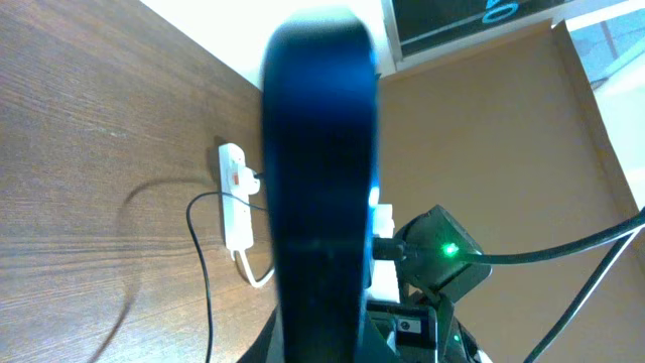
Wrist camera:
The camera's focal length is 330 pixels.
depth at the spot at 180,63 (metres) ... 0.591
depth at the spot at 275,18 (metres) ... 0.639
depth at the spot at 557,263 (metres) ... 0.746
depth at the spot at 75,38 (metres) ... 0.403
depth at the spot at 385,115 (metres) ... 0.969
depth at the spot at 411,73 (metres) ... 0.968
